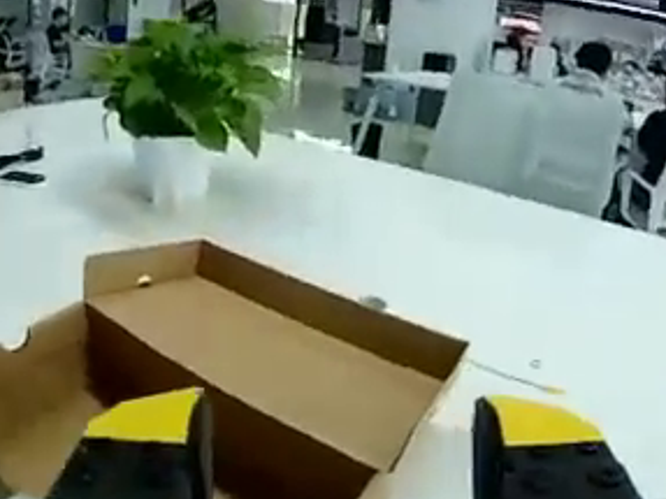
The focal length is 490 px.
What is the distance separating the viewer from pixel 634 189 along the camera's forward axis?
219.0 cm

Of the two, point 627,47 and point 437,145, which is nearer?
point 437,145

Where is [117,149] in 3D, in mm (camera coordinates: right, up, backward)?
(-535, 235, -1107)

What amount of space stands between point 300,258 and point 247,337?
0.310 metres

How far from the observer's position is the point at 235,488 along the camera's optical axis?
333 millimetres

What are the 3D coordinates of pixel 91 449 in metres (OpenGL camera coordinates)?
(-0.043, -0.038, -0.076)

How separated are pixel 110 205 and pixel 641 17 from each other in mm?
5884

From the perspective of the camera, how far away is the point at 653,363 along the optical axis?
499mm

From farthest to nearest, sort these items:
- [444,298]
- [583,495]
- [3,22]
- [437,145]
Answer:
[3,22] > [437,145] > [444,298] > [583,495]

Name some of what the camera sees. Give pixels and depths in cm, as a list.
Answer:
- potted plant (186, 91): 73.0 cm
- box (291, 370): 36.8 cm

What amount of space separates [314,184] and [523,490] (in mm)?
955

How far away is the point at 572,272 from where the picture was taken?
714 millimetres

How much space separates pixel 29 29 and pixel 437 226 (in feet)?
18.925

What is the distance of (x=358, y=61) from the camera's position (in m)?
5.228

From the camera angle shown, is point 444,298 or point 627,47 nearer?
point 444,298

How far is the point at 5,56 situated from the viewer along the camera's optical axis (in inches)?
170.51

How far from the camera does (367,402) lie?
1.127 ft

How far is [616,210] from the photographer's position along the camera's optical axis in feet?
7.815
